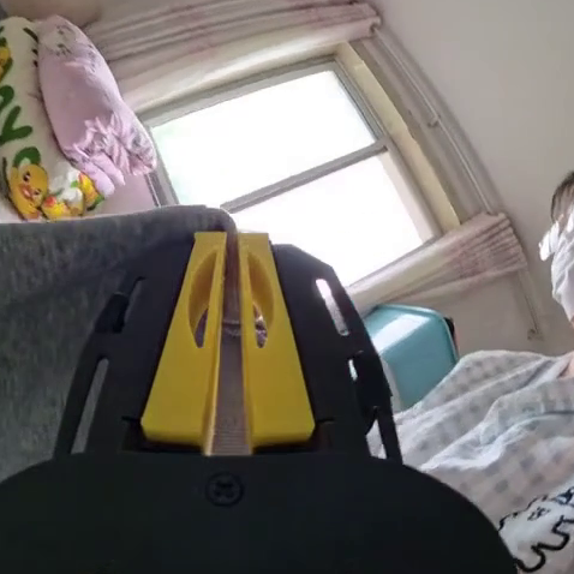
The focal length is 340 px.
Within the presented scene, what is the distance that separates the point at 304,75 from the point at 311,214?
1.109 m

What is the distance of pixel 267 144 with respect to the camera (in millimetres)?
2086

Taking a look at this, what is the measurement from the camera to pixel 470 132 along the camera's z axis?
1995 millimetres

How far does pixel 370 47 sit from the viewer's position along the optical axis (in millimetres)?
2080

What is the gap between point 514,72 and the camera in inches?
56.68

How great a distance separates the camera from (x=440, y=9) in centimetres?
154.3

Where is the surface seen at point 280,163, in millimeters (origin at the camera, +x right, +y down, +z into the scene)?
(-30, -794, 2091)

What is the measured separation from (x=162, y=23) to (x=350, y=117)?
1478 millimetres

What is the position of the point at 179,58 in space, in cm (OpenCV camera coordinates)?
(-61.0, -134.5, 161.1)

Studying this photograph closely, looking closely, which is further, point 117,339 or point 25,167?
point 25,167

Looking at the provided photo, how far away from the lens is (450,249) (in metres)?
1.951

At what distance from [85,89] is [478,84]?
2200 millimetres

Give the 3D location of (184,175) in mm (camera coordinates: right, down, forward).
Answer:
(-633, -683, 1940)

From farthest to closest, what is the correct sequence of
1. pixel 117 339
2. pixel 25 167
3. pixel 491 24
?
pixel 491 24, pixel 25 167, pixel 117 339

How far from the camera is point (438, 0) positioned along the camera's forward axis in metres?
1.500

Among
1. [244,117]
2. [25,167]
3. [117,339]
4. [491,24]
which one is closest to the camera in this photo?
[117,339]

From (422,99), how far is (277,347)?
257.6cm

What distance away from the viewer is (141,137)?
1.195 meters

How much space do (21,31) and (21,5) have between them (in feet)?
2.067

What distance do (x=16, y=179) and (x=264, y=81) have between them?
180.2cm

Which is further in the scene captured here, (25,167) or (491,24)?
(491,24)

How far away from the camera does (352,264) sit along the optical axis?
2.113m

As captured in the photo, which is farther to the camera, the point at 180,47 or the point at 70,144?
the point at 180,47
